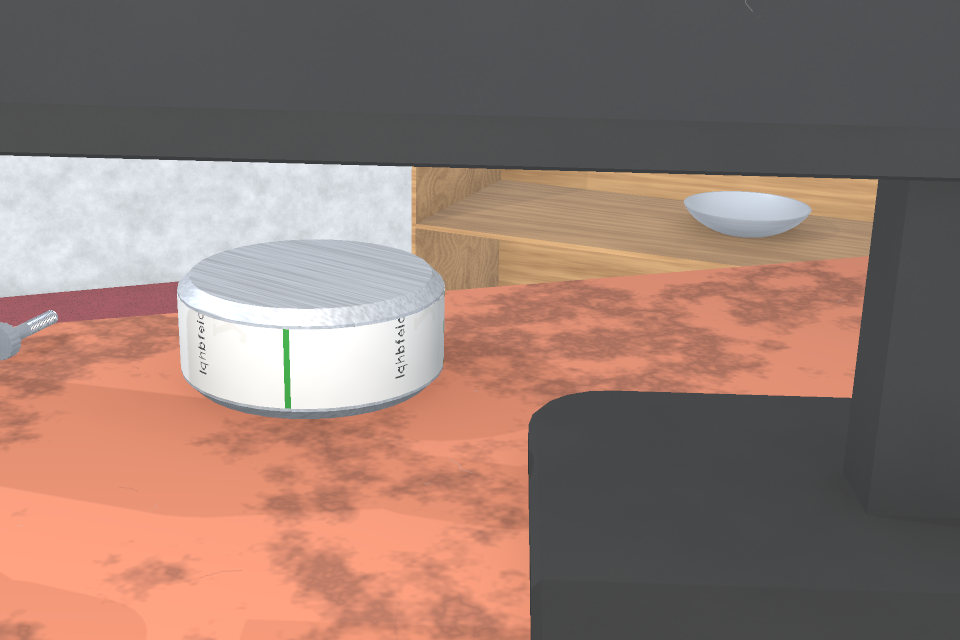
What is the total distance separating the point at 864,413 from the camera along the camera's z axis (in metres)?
0.33

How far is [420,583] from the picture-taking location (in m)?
0.31

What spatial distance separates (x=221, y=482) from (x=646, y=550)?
120mm

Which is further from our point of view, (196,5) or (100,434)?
(100,434)

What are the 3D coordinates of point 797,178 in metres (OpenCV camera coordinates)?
(0.395, -0.176, 1.640)

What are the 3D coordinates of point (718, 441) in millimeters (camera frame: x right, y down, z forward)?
(66, 34, 363)

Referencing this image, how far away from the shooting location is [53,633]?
28.4 centimetres

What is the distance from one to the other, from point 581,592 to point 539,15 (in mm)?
124

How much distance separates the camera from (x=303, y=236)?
369.9 centimetres

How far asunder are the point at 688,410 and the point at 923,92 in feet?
0.43

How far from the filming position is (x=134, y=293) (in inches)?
137.55

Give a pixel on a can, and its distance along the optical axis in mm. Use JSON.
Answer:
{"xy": [311, 328], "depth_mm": 384}

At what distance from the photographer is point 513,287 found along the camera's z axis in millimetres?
528

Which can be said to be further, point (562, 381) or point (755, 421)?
point (562, 381)

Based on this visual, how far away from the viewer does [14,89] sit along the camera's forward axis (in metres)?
0.28

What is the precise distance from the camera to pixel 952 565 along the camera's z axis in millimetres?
300

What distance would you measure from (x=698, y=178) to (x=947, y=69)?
1429mm

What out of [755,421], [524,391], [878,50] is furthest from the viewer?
[524,391]
